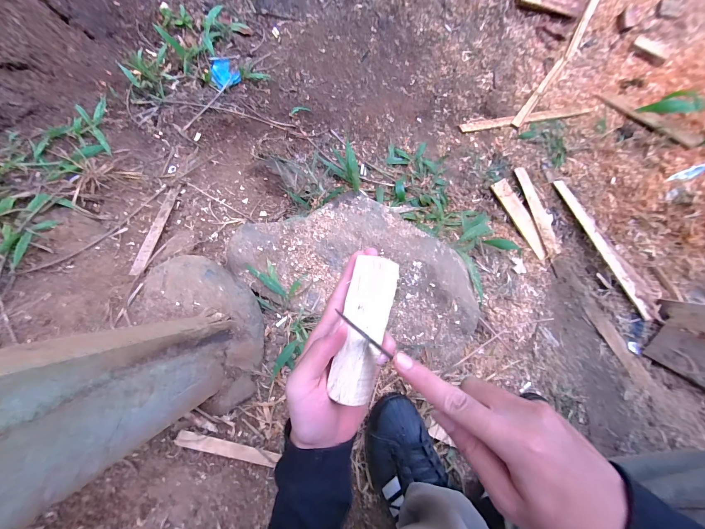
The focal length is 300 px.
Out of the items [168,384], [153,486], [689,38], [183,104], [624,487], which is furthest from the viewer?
[689,38]

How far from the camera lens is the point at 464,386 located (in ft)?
0.77

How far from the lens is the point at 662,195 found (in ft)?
2.43

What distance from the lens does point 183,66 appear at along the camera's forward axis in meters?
0.71

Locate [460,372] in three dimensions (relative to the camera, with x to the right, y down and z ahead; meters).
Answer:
(0.193, 0.192, 0.532)

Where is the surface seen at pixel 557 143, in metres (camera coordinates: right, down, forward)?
(0.566, -0.334, 0.827)

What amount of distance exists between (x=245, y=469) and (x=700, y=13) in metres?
1.95

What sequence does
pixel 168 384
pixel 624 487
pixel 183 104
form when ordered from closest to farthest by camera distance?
pixel 624 487
pixel 168 384
pixel 183 104

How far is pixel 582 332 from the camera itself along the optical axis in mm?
703

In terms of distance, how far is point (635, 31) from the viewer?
1.03m

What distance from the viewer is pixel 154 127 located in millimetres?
650

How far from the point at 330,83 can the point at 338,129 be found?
0.15 m

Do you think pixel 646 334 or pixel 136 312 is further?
pixel 646 334

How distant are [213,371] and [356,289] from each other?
0.837 feet

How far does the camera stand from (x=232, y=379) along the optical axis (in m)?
0.42

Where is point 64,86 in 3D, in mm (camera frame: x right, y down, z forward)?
(-599, -370, 621)

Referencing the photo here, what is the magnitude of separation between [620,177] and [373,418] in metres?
0.88

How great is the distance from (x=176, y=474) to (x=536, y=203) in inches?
35.96

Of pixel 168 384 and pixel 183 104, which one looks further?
pixel 183 104

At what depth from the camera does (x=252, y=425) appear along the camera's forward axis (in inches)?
17.73

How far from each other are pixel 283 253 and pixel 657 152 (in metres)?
1.04

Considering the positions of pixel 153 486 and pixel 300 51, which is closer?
pixel 153 486

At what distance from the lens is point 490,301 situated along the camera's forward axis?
0.65m
